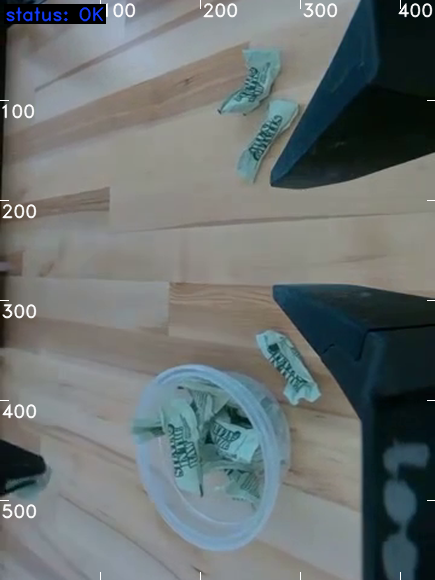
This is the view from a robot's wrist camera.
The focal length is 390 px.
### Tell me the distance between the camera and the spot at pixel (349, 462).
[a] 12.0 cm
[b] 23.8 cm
b

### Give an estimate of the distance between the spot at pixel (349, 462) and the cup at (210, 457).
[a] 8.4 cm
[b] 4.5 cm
a

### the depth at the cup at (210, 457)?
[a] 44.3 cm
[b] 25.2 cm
b

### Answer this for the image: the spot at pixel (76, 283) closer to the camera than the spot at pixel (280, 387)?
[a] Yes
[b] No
b

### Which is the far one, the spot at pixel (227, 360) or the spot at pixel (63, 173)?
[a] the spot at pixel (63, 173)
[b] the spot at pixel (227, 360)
a

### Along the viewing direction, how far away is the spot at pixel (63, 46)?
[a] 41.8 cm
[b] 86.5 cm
a

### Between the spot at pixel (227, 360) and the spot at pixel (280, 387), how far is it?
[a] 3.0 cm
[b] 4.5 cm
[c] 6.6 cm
b

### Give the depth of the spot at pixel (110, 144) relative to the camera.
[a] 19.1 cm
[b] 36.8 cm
b

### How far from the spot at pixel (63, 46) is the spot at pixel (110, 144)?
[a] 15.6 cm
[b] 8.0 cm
a

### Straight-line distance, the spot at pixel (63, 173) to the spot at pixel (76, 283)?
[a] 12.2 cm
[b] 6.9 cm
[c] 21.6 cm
a

